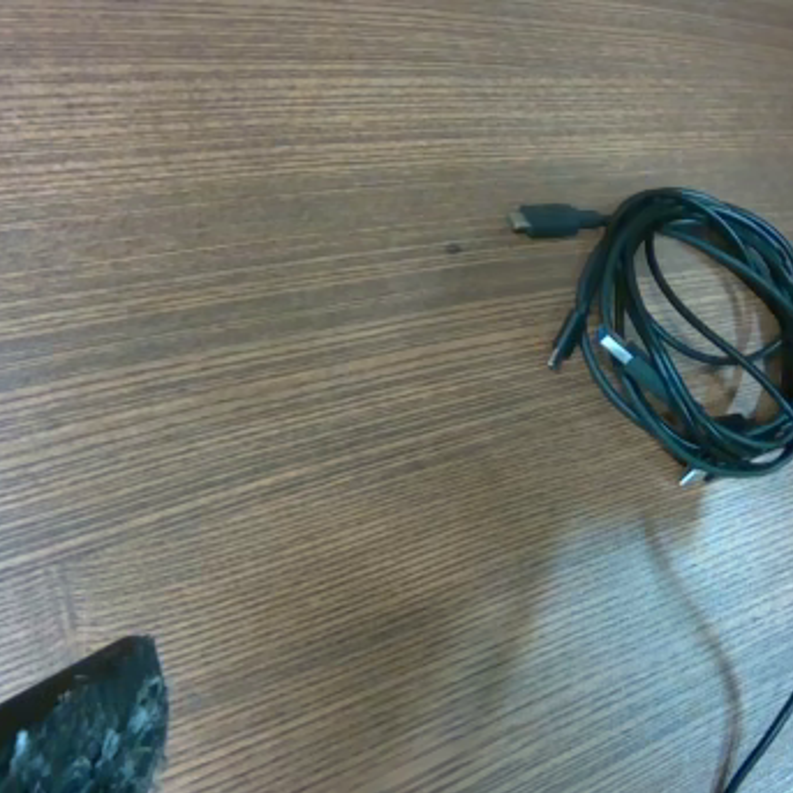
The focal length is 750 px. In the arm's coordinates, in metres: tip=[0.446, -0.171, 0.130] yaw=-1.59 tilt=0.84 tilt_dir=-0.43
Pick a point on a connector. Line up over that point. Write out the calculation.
Connector: at (551, 220)
Spot straight below the gripper: (297, 658)
Offset right in the image ≈ 0.083 m
Offset up in the image ≈ 0.163 m
Image right, in the arm's axes = (cos(yaw), sin(yaw)) = (cos(-1.59), sin(-1.59)) = (-0.019, -1.000)
Image up, in the arm's axes = (-sin(yaw), cos(yaw)) = (1.000, -0.019)
Move = offset right × image right + offset up × image up = 0.083 × (-0.019, -1.000) + 0.163 × (1.000, -0.019) = (0.161, -0.086) m
Goal = tip + move = (0.446, -0.171) + (0.161, -0.086) = (0.607, -0.257) m
Distance to move = √(0.161² + (-0.086)²) = 0.183 m
Already lined up (within 0.02 m)? 0.183 ≥ 0.02, so no
